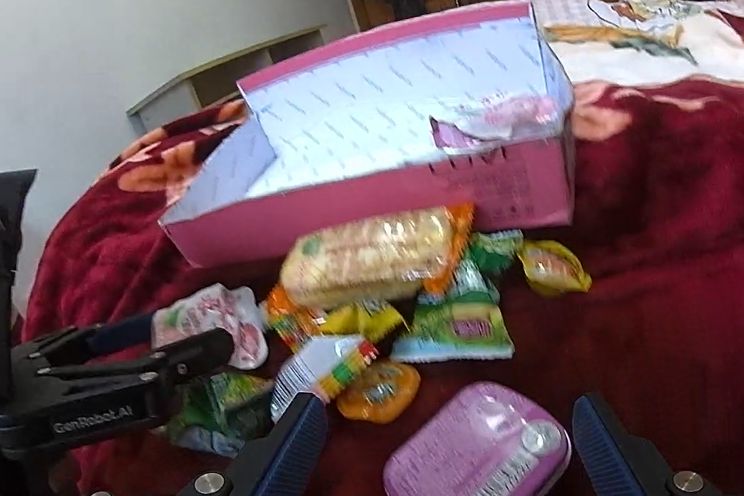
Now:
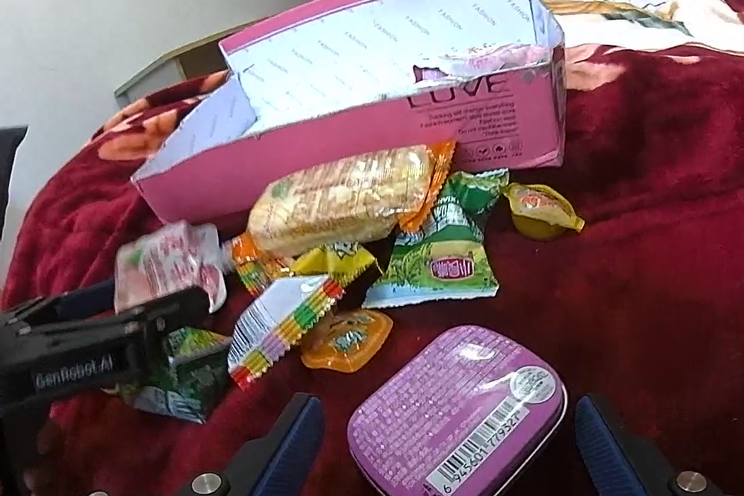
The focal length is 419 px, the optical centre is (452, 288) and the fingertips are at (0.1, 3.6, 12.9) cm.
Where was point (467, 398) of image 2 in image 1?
[486, 449]
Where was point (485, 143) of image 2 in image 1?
[500, 204]
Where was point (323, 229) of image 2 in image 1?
[353, 288]
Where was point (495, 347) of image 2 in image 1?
[509, 402]
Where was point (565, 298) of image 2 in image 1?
[572, 354]
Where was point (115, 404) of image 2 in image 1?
[153, 443]
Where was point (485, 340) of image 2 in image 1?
[500, 396]
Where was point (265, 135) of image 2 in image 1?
[293, 193]
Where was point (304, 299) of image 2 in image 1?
[342, 358]
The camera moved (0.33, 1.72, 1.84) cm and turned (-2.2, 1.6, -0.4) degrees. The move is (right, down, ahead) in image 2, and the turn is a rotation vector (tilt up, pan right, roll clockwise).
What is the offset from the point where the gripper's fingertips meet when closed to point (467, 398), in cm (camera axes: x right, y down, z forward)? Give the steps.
Same point in image 1: (486, 449)
Lens distortion: too large to triangulate
Depth by eye ~ 11.2 cm
Right of the camera = (x - centre x) * depth / focal length = (467 - 452) * 11.2 / 419 = 0.4 cm
Down from the camera = (y - centre y) * depth / focal length = (398 - 288) * 11.2 / 419 = 2.9 cm
Offset = (right, down, depth) - fingertips = (0.4, 2.9, 11.2) - (0.1, 3.6, 12.9) = (0.3, -0.7, -1.7) cm
If I closed now, would that point be between the fingertips? maybe
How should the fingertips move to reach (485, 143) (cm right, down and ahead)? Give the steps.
Same point in image 1: (500, 204)
Lens distortion: too large to triangulate
Depth by eye ~ 18.2 cm
Right of the camera ~ 1.5 cm
Down from the camera ~ -6.6 cm
Offset = (right, down, depth) - fingertips = (1.5, -6.6, 18.2) - (0.1, 3.6, 12.9) = (1.4, -10.2, 5.3) cm
If I closed now, would that point be between the fingertips? no
